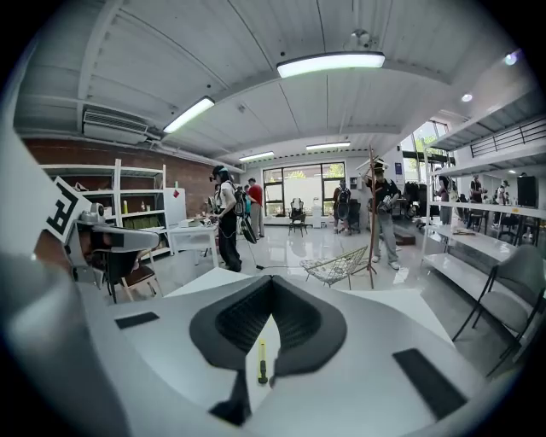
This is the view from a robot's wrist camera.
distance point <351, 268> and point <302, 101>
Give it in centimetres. 274 centimetres
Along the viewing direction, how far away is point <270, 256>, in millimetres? 2587 millimetres
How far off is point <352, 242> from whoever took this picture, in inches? 117 inches
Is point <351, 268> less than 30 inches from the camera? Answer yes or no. No
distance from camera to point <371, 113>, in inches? 77 inches
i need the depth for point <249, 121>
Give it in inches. 98 inches
